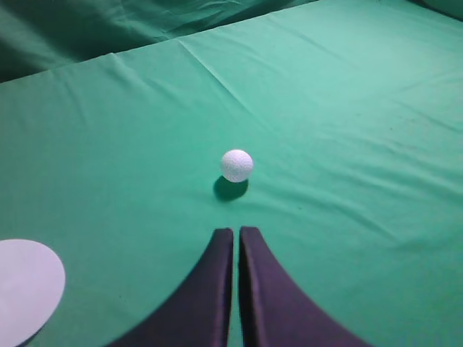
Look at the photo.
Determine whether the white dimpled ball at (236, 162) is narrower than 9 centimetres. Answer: Yep
